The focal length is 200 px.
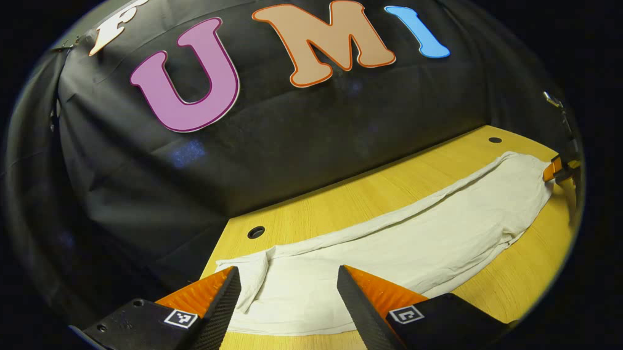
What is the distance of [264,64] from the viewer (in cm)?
37.9

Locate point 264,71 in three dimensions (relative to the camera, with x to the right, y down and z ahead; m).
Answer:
(-0.099, -0.276, 0.389)

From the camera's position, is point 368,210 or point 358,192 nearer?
point 368,210

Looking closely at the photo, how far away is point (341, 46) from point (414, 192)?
43.9cm

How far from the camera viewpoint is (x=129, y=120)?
0.35m

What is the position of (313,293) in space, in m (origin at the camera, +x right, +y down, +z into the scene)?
(0.010, 0.204, 0.251)

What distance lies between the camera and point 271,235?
1.550ft

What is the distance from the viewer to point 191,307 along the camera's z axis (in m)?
0.07

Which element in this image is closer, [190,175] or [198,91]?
[198,91]

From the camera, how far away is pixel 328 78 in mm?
426

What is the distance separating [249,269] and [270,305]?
0.13 meters

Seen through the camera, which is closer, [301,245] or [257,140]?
[301,245]

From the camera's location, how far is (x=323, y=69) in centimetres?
41.1

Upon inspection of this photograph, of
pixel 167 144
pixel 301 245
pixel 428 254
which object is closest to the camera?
pixel 428 254

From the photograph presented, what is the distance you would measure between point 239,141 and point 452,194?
20.35 inches

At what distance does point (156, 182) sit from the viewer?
460 millimetres

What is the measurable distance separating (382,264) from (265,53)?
20.91 inches

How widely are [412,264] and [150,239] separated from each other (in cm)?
74.3

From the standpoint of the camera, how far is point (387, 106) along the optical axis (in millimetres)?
487

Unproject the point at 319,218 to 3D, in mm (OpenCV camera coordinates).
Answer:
(21, 120, 474)

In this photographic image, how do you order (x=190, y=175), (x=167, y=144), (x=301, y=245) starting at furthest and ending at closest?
1. (x=190, y=175)
2. (x=167, y=144)
3. (x=301, y=245)

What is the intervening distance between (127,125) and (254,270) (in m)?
0.56

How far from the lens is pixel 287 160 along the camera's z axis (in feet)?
1.73
